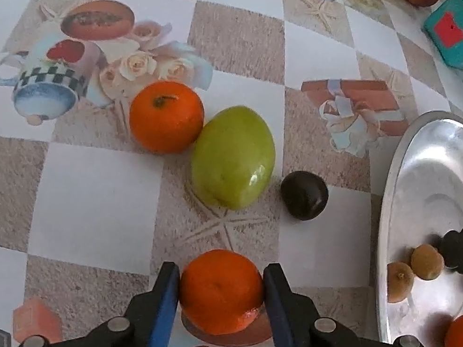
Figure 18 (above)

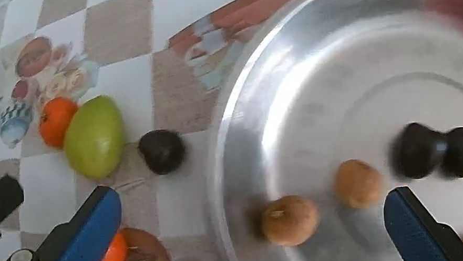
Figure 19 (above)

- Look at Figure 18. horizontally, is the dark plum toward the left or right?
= right
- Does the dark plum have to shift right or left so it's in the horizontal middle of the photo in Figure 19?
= right
